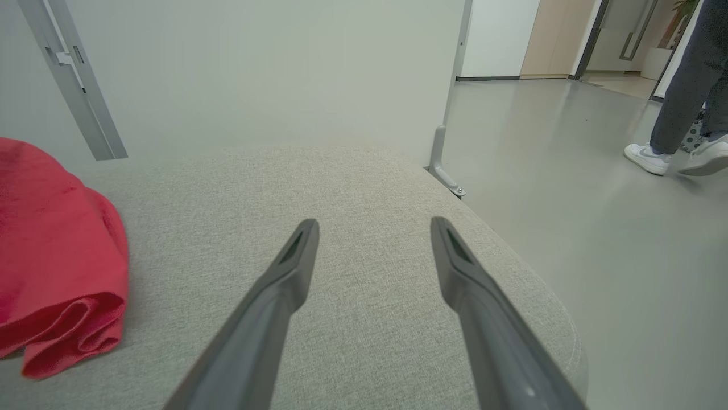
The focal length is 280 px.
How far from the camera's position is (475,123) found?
2274mm

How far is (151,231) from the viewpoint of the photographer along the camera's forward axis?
27.6 centimetres

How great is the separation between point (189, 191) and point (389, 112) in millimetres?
713

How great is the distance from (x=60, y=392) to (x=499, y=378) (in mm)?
258

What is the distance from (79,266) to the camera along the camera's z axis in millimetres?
207

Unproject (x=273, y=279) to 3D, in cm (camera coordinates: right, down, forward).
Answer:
(-2.5, 2.1, 7.9)

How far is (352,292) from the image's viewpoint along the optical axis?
0.788 feet

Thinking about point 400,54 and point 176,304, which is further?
point 400,54

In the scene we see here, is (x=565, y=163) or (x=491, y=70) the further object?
(x=491, y=70)

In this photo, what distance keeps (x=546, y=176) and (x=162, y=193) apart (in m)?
1.778

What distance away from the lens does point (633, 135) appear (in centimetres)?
217.1

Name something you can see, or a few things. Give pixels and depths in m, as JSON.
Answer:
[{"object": "garment", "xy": [50, 256], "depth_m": 0.214}]

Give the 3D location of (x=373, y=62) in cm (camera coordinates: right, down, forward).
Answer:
(3.1, -41.3, 81.8)

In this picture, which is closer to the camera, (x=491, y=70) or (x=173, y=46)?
(x=173, y=46)

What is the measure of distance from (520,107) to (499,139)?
3.408 feet

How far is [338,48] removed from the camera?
0.764 metres

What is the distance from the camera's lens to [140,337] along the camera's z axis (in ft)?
0.640

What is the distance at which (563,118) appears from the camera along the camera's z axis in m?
2.458
